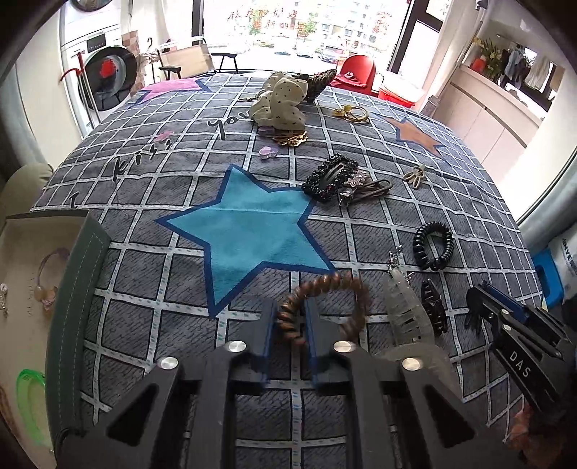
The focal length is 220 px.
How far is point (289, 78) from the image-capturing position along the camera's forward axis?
21.7 cm

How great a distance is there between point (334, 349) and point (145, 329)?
0.112m

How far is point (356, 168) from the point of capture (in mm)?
214

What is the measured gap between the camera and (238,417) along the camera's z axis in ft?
0.304

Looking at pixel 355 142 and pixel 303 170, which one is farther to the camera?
pixel 355 142

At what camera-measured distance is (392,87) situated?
4.295 ft

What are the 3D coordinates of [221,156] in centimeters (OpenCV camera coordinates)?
(-6.9, -9.0, 20.0)

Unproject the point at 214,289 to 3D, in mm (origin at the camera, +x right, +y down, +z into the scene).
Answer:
(-47, 27, 131)

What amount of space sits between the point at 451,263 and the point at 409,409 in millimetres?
171

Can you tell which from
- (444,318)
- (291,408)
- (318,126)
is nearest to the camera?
(291,408)

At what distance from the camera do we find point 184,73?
3.348 ft

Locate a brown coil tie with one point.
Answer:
(325, 307)

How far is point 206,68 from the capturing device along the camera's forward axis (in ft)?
3.686

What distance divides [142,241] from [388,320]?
185 millimetres

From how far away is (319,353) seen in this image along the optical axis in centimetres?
7.5

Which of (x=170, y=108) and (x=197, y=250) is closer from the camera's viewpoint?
(x=197, y=250)

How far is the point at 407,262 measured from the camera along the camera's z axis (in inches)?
6.38

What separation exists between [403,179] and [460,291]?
13.7 cm
